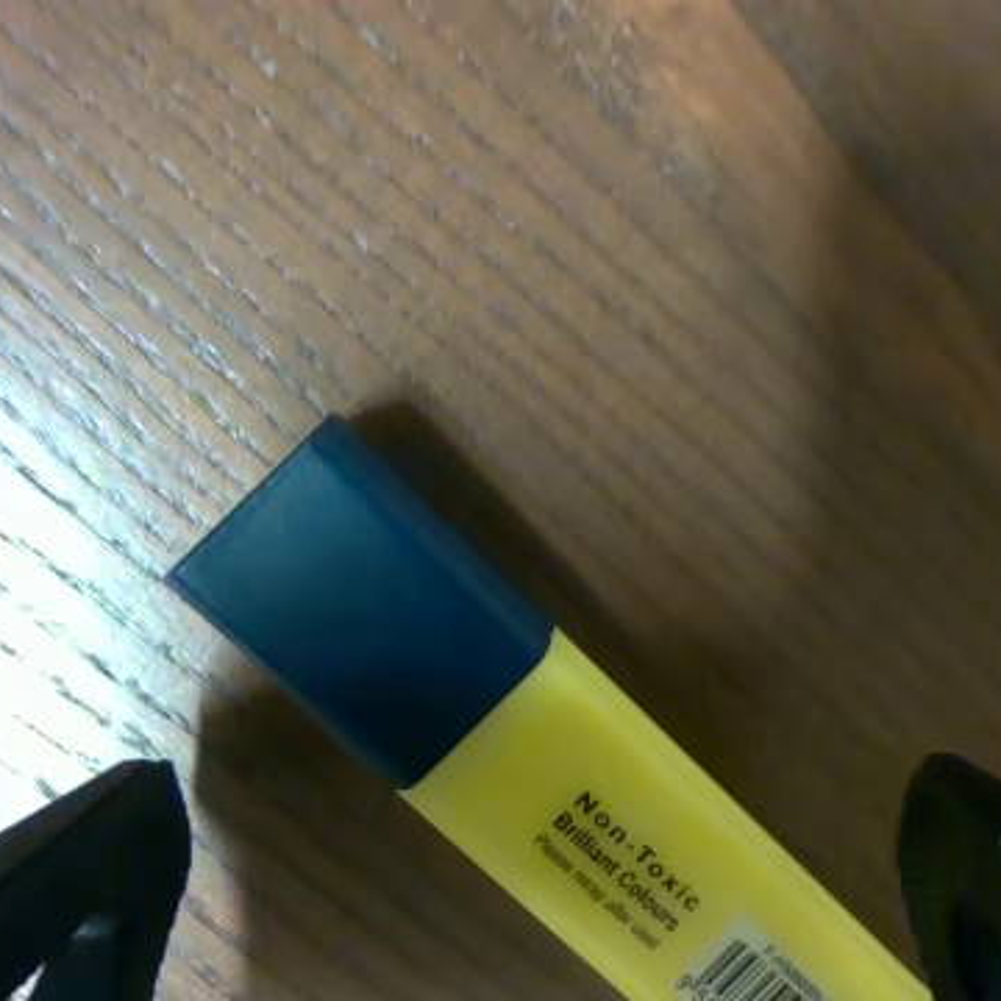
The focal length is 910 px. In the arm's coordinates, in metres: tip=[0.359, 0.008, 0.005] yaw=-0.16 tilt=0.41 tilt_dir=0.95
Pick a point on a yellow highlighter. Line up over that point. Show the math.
Yellow highlighter: pixel (337, 582)
Spot straight below the gripper: (533, 824)
Offset right in the picture ≈ -0.020 m
Offset up in the picture ≈ 0.026 m
Picture right, in the arm's axes = (cos(yaw), sin(yaw)) = (cos(-0.16), sin(-0.16)) = (0.987, -0.159)
Picture up, in the arm's axes = (-sin(yaw), cos(yaw)) = (0.159, 0.987)
Move = offset right × picture right + offset up × picture up = -0.020 × (0.987, -0.159) + 0.026 × (0.159, 0.987) = (-0.016, 0.029) m
Target = tip + move = (0.359, 0.008) + (-0.016, 0.029) = (0.343, 0.037) m
Length of the move = √((-0.016)² + 0.029²) = 0.033 m
Lined up before the move (within 0.02 m)? 0.033 ≥ 0.02, so no
